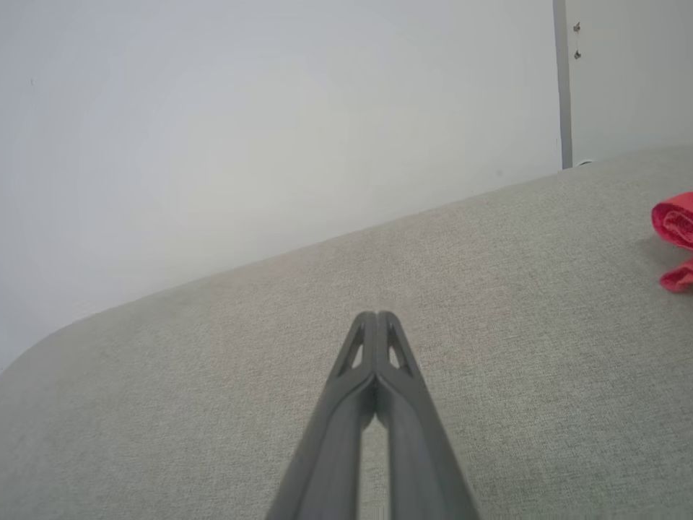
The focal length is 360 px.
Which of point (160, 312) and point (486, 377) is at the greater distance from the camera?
Point (160, 312).
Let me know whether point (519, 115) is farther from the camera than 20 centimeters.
Yes.
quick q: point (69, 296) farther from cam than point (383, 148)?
Yes.
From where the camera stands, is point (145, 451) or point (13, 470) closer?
Point (145, 451).
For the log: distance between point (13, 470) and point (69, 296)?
45.4 centimeters.
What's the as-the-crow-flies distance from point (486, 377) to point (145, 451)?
26.2 centimeters.
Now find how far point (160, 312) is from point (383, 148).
40.7 centimeters.
